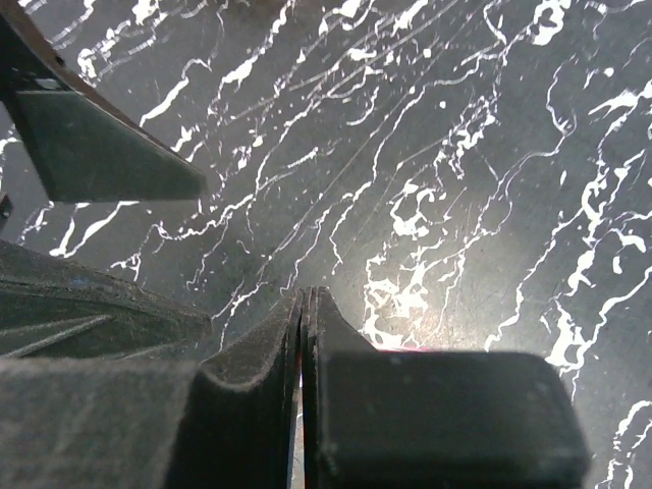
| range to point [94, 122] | 177 mm |
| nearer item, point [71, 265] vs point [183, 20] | point [71, 265] |
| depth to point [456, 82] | 311 mm |
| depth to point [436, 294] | 273 mm |
